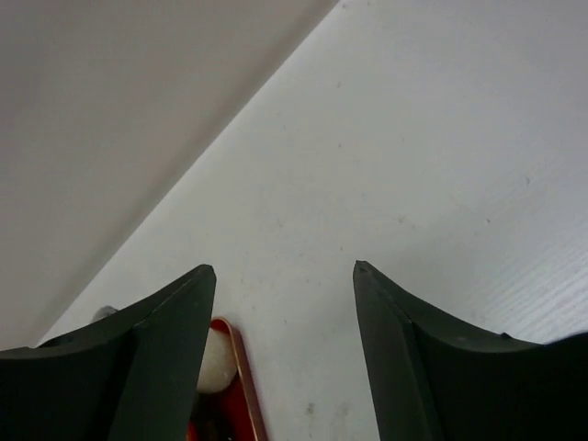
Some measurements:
> How far is the surface at (498, 341) located from the surface at (266, 231), in metres? Reply in plain English.
About 0.346 m, straight-line.
> Estimate, in the real 3D scene, the distance from the surface at (334, 209) to the surface at (495, 272). (Unit: metres) Reply in plain English.
Roughly 0.155 m in a straight line.
> How far off is the surface at (105, 384) from whoever took this picture, in metres? Reply in plain English.
Close to 0.065 m.
> Please report the distance between the lens and the surface at (498, 341). (Unit: metres) Reply in plain English.
0.068 m from the camera.
> Length of the straight line joining the surface at (384, 243) and the surface at (102, 274), in metres? Reply in plain English.
Close to 0.566 m.
